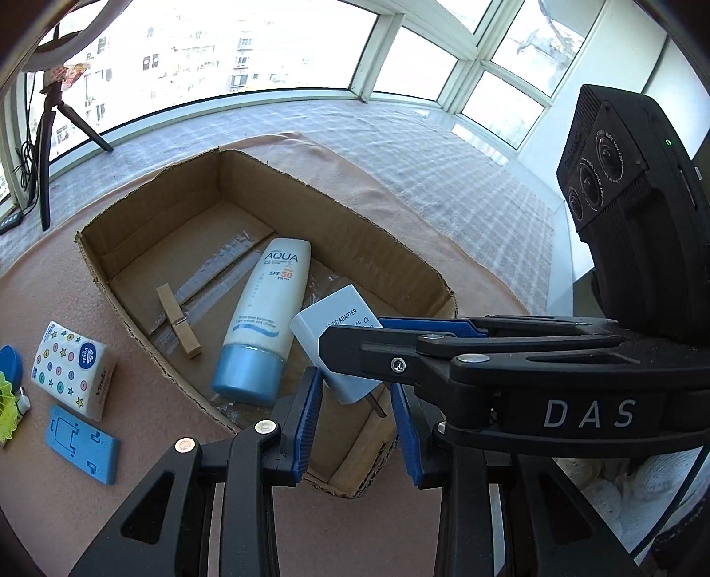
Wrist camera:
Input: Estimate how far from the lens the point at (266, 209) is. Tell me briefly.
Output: Depth: 24 cm.
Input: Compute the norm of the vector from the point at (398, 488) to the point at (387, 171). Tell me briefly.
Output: roughly 44 cm
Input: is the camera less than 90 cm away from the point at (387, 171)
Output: Yep.
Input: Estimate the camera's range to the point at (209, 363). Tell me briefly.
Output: Maybe 17 cm.
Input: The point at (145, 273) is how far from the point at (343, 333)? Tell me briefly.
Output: 20 cm or so.
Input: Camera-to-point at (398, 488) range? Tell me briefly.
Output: About 16 cm.
